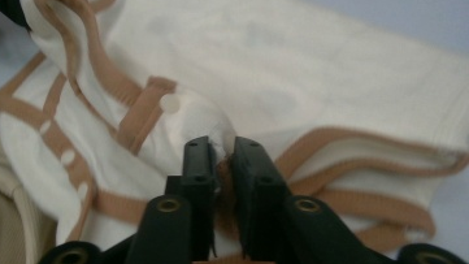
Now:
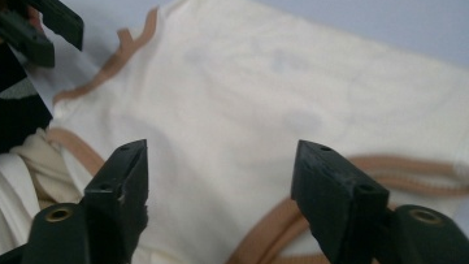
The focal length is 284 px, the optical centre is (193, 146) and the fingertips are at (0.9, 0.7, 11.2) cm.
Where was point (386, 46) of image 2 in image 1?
[364, 23]
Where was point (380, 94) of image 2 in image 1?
[357, 73]
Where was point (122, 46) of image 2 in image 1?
[81, 10]
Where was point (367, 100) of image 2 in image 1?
[343, 80]
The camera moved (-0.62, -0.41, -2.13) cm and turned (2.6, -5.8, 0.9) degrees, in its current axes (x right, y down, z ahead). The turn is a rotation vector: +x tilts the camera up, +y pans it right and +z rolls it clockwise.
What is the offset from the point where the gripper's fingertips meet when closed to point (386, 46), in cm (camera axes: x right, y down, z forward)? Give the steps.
In image 1: (364, 23)
Lens distortion: small
Corrected for the turn = (364, 23) rotated by (-2.6, 5.8, -0.9) degrees = (400, 27)
Parallax in y = 27 - 46 = -19 px
Pixels from centre = 27 - 146 = -119 px
Depth = (focal length · move down - pixels from centre · move ahead) / parallax = (284 · (-0.41) - (-119) · (-2.13)) / (-19) = (-116.44 - 253.47) / (-19) = -369.91 / (-19) = 19.5 cm
Right of the camera ≈ 13.5 cm
Down from the camera ≈ -6.9 cm
From the fingertips = (right, down, depth) - fingertips = (13.5, -6.9, 19.5) - (0.9, 0.7, 11.2) = (12.6, -7.6, 8.3) cm
Is that point where the fingertips would close? no
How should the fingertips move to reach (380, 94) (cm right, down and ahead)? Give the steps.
In image 1: (357, 73)
Lens distortion: small
Corrected for the turn = (357, 73) rotated by (-2.6, 5.8, -0.9) degrees = (395, 79)
Parallax in x = 395 - 380 = 15 px
Pixels from centre = 395 - 193 = 202 px
Depth = (focal length · move right - pixels from centre · move ahead) / parallax = (284 · (-0.62) - 202 · (-2.13)) / 15 = (-176.08 - (-430.26)) / 15 = 254.18 / 15 = 16.9 cm
Right of the camera ≈ 11.3 cm
Down from the camera ≈ -3.1 cm
From the fingertips = (right, down, depth) - fingertips = (11.3, -3.1, 16.9) - (0.9, 0.7, 11.2) = (10.4, -3.8, 5.7) cm
Is that point where the fingertips would close? no
